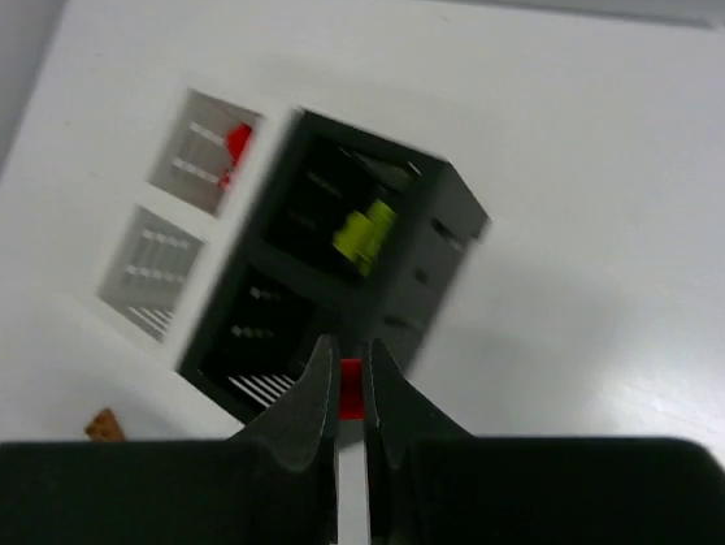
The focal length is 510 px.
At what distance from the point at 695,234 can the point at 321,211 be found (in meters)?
0.25

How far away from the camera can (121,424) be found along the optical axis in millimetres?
508

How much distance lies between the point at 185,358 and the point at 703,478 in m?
0.33

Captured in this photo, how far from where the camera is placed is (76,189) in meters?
0.59

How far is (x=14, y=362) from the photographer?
587 mm

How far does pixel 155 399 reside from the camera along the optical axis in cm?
49.6

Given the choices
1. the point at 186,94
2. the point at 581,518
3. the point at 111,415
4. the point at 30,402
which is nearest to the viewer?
the point at 581,518

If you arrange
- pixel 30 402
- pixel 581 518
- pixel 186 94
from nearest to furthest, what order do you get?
pixel 581 518
pixel 186 94
pixel 30 402

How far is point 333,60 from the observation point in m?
0.48

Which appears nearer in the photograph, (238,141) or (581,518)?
(581,518)

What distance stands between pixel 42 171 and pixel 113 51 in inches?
6.71

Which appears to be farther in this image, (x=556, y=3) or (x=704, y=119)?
(x=556, y=3)

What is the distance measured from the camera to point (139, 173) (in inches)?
14.56

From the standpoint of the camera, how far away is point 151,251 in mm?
392

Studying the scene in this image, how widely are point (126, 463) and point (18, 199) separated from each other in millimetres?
735

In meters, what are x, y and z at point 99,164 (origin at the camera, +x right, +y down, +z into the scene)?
(-0.302, -0.124, 0.582)

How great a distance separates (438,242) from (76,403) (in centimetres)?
44.2

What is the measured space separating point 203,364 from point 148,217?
4.94 inches

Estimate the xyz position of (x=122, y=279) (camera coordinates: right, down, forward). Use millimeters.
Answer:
(-179, 5, 380)

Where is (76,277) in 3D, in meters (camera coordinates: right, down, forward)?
(-0.320, 0.006, 0.568)

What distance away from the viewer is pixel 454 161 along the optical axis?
1.355 feet

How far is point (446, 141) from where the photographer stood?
0.42 metres

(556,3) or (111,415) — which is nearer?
(556,3)
